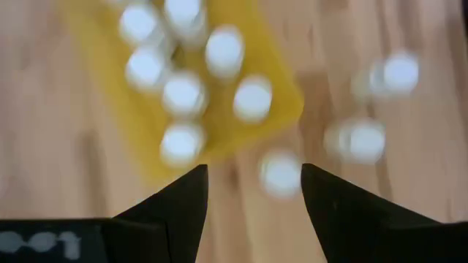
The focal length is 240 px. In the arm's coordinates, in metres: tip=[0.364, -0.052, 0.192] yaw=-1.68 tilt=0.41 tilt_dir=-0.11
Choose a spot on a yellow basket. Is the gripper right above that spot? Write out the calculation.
Yellow basket: at (90, 14)
Spot straight below the gripper: (244, 158)
Error right in the picture ≈ -0.202 m
Error up in the picture ≈ 0.189 m
Picture right, in the arm's axes = (cos(yaw), sin(yaw)) = (cos(-1.68), sin(-1.68)) = (-0.109, -0.994)
Picture up, in the arm's axes = (-sin(yaw), cos(yaw)) = (0.994, -0.109)
Move = error right · picture right + error up · picture up = -0.202 · (-0.109, -0.994) + 0.189 · (0.994, -0.109) = (0.210, 0.180) m
Target = tip + move = (0.364, -0.052) + (0.210, 0.180) = (0.574, 0.128) m
Distance to move = √(0.210² + 0.180²) = 0.277 m
Lined up (within 0.02 m)? 0.277 ≥ 0.02, so no
